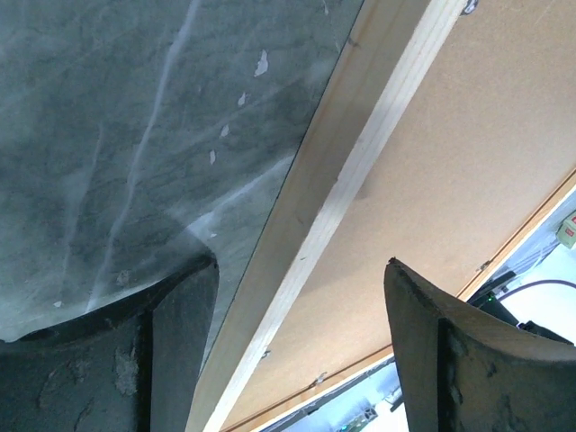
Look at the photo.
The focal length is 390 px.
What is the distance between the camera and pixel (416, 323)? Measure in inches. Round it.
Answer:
4 inches or so.
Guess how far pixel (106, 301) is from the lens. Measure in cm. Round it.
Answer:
Close to 14 centimeters.
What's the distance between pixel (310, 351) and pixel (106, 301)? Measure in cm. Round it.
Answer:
Best guess: 18 centimeters.
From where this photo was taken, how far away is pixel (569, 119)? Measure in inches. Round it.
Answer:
It's roughly 9 inches from the lens.
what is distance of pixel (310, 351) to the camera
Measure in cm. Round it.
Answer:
That's 28 centimeters.
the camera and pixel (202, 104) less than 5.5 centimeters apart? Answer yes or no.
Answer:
no
